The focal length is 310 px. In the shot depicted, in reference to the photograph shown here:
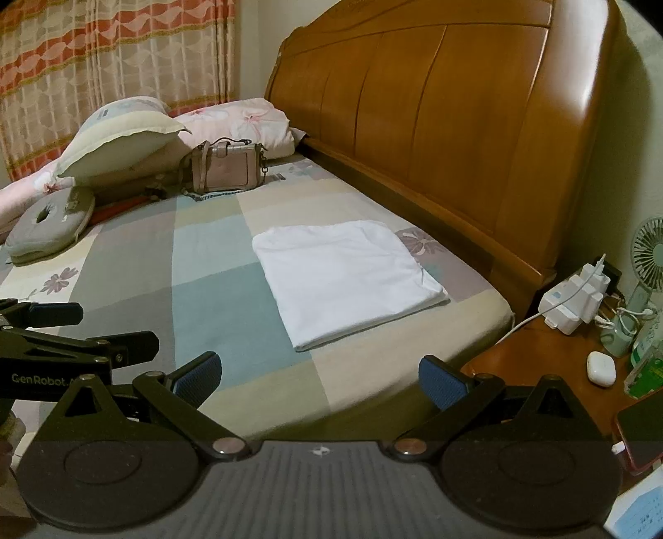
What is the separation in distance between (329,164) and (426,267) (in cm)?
61.9

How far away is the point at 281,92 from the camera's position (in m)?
1.363

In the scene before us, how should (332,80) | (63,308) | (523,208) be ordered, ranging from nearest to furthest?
(63,308)
(523,208)
(332,80)

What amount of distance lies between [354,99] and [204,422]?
928 mm

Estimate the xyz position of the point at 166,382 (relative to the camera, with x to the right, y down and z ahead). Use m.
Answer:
(-0.050, 0.032, 0.088)

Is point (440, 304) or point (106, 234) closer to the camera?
point (440, 304)

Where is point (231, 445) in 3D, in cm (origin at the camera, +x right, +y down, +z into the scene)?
(-1.9, 3.4, 5.8)

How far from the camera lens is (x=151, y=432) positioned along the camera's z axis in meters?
0.057

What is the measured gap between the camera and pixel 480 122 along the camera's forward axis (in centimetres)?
42.9

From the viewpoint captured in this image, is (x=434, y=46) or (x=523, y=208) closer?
(x=523, y=208)

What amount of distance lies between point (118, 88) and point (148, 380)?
9.132 feet

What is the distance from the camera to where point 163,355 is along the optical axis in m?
0.381

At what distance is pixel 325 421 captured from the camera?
324 mm

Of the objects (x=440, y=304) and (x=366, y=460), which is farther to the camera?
(x=440, y=304)

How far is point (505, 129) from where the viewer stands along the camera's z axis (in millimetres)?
387

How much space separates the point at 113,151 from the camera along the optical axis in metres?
0.675

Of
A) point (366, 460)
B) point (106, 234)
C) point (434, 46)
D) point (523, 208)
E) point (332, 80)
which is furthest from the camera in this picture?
point (332, 80)

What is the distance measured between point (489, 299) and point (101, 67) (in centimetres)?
289.5

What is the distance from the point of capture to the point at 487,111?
1.349 feet

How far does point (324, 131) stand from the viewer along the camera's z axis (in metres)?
0.991

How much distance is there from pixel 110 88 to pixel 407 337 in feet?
9.081

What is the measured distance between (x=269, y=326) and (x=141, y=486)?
0.378 metres

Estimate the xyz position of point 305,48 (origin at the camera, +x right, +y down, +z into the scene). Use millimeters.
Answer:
(-71, -1074, 1102)
